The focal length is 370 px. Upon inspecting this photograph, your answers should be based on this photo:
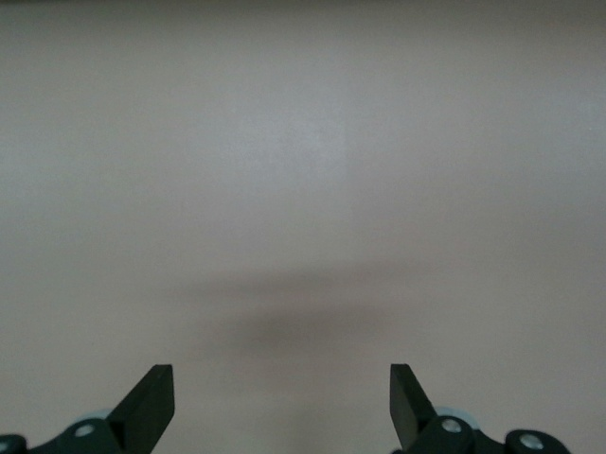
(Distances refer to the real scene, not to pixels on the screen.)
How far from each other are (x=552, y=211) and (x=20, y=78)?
90.0cm

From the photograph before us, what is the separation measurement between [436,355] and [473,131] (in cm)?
38.6

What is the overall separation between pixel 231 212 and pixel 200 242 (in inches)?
2.89

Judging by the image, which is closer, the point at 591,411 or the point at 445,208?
the point at 445,208

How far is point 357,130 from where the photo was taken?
600mm

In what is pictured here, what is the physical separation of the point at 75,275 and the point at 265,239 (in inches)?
12.90

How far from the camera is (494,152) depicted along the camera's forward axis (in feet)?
1.99

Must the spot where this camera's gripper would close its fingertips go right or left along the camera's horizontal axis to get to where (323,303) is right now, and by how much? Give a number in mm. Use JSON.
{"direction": "right", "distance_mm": 40}

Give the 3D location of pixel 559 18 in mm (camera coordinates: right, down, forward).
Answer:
(408, -343, 587)

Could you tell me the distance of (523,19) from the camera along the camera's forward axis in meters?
0.59

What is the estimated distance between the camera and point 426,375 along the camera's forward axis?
643 mm

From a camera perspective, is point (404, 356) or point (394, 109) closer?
point (394, 109)

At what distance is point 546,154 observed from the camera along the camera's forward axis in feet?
2.00

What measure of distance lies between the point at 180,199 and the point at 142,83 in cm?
19.3

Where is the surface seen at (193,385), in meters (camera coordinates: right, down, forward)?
(-0.196, 0.270, 0.637)

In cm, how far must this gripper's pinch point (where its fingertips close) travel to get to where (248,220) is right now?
46.2

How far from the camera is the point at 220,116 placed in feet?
1.95

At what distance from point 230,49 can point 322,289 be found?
0.42 metres

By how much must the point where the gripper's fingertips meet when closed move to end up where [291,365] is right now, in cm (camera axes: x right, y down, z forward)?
(-1.5, 17.2, 47.2)

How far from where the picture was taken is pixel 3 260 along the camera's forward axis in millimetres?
609

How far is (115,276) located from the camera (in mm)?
616

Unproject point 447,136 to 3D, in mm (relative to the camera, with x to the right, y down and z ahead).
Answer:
(233, -156, 603)

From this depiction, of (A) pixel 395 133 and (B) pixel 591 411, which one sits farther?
(B) pixel 591 411

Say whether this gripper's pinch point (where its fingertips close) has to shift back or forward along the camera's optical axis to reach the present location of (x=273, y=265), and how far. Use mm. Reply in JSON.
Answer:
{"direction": "forward", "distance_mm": 455}

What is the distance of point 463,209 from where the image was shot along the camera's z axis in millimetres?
616
